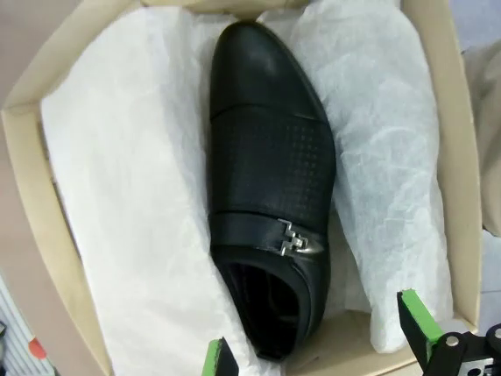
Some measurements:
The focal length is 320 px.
> Please state whether the black shoe is down or up from the box located at column 351, row 374 in the image frame.
up
> To get the box located at column 351, row 374 over to the black shoe, would it have to go right or left in the image?
left
> Given a maximum jaw aperture of 8in, is the black shoe narrow enough to be grasped between the jaws? Answer yes or no.
Yes.
